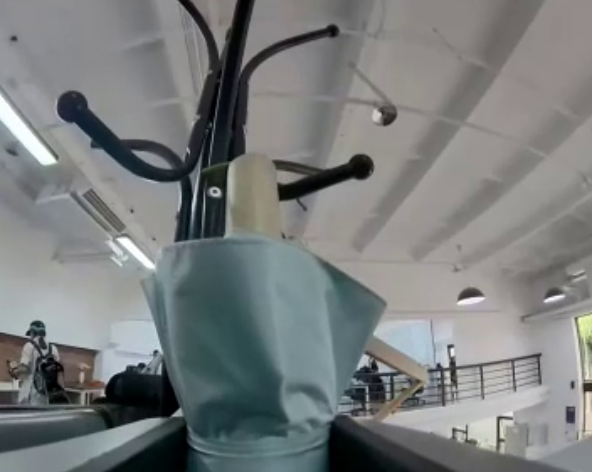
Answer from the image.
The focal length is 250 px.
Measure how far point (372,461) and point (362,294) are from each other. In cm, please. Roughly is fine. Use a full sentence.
As the crow flies, point (372,461) to point (362,294) is 6 cm.
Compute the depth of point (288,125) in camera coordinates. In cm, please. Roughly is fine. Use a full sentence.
The scene depth at point (288,125) is 277 cm.
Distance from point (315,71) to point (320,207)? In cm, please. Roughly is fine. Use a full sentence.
The distance separating point (320,207) and point (315,71) is roughly 205 cm.
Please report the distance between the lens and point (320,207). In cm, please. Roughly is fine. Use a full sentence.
Point (320,207) has a depth from the camera of 399 cm.
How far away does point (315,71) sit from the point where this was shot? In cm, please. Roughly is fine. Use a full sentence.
Point (315,71) sits 227 cm from the camera.
